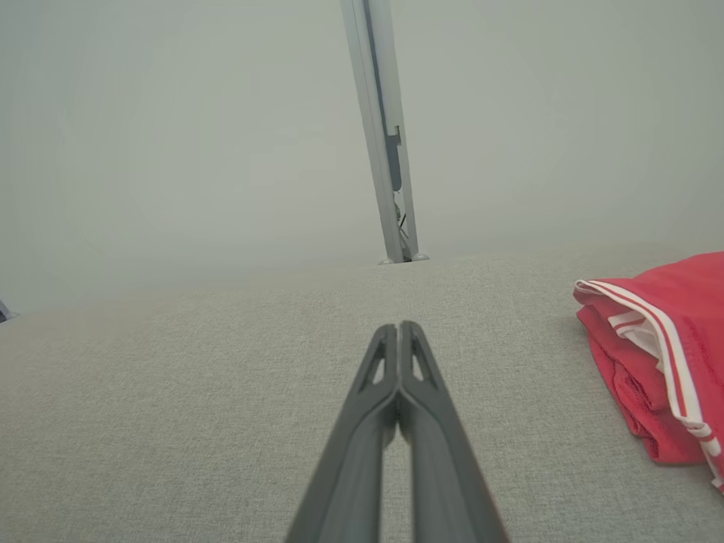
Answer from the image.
Please tell me the depth of the grey table located at column 139, row 391 as seen from the camera. (Unit: centimeters)

35.9 centimeters

In this photo, does the point at column 670, row 351 lie less than 31 centimeters from the point the shot was taken from?

yes

Camera-to-point at column 694, row 236 range? (Unit: centimeters)

69.6 centimeters

What's the range from the camera to the point at column 461, row 274? (Unit: centimeters)

45.4 centimeters

Taking depth into account, what's the distance between the grey table located at column 139, row 391 and the point at column 607, row 223? (Unit: centimeters)

81.5 centimeters

Along the viewing direction, how far away is the point at column 285, row 127? (Unit: centimeters)

70.7 centimeters

Could you estimate how far the point at column 549, row 167 is from the camera? (Unit: centimeters)

68.2 centimeters

